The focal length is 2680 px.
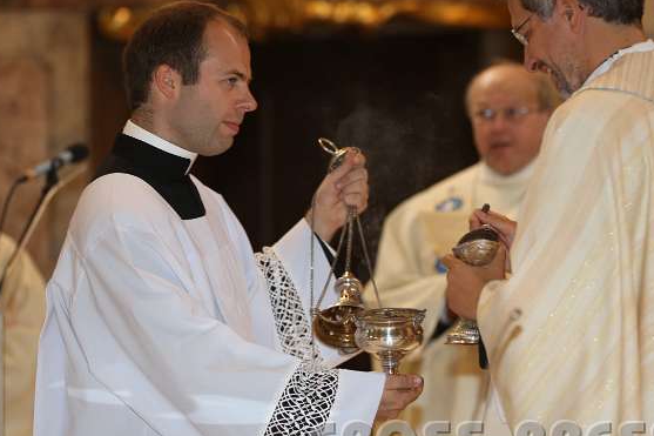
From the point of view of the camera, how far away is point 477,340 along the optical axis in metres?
7.10

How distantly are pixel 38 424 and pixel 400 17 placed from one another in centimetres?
797

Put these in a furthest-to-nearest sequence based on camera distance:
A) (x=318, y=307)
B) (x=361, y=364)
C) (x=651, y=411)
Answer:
(x=361, y=364) > (x=318, y=307) > (x=651, y=411)

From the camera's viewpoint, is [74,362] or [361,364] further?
[361,364]

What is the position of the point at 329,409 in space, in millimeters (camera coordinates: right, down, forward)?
(6, 469, 6560)

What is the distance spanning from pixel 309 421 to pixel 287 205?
9.63m

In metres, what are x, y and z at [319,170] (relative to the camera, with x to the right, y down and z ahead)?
(-0.04, -0.29, 16.30)

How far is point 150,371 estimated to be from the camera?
6.61m

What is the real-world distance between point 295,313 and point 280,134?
28.1ft

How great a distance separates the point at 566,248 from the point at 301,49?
1044 cm

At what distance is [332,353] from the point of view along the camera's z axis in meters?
7.84

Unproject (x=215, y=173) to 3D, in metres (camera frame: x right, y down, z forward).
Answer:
(-0.68, -0.27, 16.35)

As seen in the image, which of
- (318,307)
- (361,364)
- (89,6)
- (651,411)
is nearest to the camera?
(651,411)

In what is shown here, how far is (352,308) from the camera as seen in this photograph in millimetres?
7385

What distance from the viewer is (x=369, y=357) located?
12998 millimetres

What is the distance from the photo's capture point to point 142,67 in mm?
7293

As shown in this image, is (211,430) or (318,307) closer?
(211,430)

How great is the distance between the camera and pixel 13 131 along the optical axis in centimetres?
1474

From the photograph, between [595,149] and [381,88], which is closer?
[595,149]

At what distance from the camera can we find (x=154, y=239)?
6.76 m

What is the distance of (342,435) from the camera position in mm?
6564

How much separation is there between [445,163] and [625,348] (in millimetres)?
7315

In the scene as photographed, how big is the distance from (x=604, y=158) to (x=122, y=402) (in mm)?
1456
